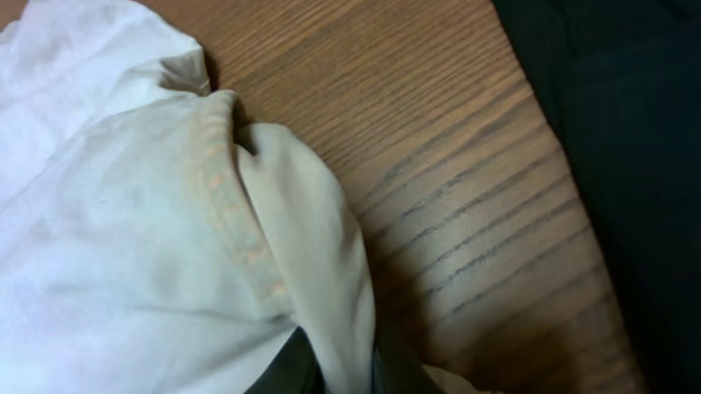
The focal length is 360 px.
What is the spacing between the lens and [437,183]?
0.150 m

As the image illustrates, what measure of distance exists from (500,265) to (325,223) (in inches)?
2.83

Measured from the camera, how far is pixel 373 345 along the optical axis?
8.3 cm

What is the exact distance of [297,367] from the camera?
0.064 metres

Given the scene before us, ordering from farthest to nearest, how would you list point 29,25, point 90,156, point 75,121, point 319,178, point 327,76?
point 29,25 > point 75,121 > point 327,76 > point 90,156 > point 319,178

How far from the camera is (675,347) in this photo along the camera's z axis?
0.355 ft

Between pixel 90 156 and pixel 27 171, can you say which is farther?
pixel 27 171

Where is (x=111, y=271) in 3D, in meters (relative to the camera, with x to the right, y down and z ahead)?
(-0.091, 0.029, 0.136)

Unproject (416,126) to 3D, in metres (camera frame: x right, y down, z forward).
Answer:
(0.029, -0.031, 0.160)

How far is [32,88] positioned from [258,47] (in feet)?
0.527

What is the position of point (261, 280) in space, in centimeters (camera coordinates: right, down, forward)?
(-2.8, 2.6, 11.3)

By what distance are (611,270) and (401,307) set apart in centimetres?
7.3

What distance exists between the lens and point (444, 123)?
156 millimetres

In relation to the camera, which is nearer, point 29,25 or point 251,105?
point 251,105

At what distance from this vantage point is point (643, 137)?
12.0cm

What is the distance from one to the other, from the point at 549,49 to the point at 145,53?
21.5 centimetres

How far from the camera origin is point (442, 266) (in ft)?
0.463

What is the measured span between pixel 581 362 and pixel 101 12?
1.048 feet

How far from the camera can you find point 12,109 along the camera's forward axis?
0.230 meters

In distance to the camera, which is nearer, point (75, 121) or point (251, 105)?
point (251, 105)

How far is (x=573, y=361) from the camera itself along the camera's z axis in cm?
12.0

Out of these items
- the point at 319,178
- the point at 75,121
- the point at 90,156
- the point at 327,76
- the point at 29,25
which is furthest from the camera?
the point at 29,25

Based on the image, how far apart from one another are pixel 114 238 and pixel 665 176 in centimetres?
19.3
